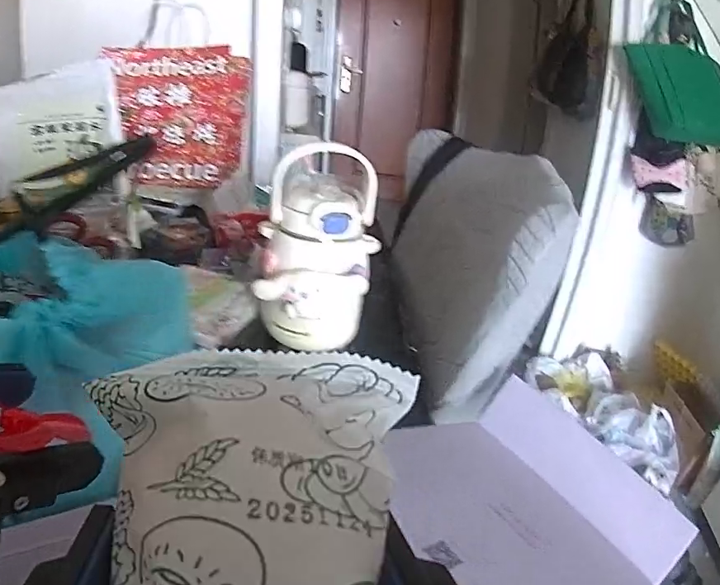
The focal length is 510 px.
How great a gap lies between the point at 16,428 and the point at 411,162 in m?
0.720

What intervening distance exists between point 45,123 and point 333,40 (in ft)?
10.677

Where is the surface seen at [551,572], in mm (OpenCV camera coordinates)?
(131, 165, 270)

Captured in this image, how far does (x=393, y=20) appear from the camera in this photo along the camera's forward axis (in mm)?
3441

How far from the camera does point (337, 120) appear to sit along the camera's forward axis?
3.774 m

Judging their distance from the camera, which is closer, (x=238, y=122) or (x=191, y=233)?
(x=191, y=233)

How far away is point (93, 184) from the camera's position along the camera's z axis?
248 millimetres

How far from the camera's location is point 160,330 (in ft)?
0.900

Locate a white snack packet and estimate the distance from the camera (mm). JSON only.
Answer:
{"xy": [251, 526], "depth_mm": 85}

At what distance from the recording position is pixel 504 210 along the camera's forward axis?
511 mm

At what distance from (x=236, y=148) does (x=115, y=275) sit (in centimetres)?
62.6

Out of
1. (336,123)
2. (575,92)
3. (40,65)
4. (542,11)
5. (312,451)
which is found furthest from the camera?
(336,123)

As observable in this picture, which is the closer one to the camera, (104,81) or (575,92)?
(104,81)

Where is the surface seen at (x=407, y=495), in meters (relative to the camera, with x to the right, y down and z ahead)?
(0.033, 0.121, 0.291)

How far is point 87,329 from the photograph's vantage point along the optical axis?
236 mm

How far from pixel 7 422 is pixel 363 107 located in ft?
12.815

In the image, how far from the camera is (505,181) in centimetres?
59.3

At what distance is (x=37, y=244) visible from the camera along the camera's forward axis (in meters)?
0.223
